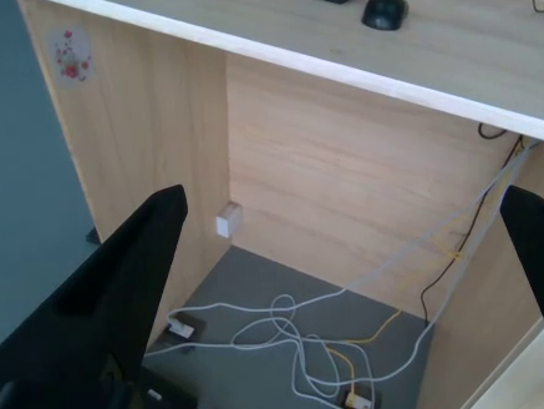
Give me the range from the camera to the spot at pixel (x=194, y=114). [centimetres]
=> 94.8
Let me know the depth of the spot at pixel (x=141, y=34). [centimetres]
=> 73.5
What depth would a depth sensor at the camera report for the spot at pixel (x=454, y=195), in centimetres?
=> 94.3
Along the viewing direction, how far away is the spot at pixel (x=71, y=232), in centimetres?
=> 156.8
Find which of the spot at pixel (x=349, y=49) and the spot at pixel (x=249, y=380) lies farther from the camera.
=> spot at pixel (x=249, y=380)
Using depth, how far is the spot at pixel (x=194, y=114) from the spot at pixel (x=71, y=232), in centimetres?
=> 88.2
